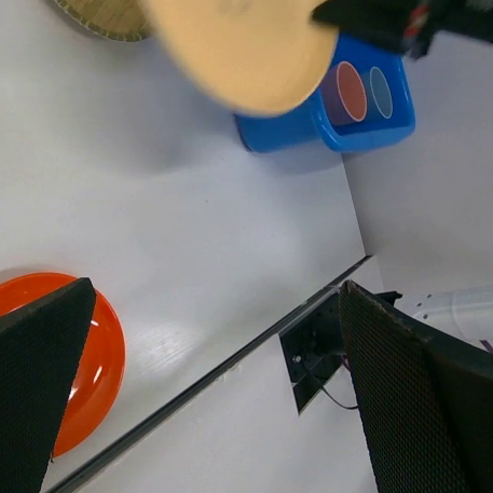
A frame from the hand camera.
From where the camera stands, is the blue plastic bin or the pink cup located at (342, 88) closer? blue plastic bin
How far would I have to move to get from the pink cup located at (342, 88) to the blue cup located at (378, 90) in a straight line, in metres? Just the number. 0.121
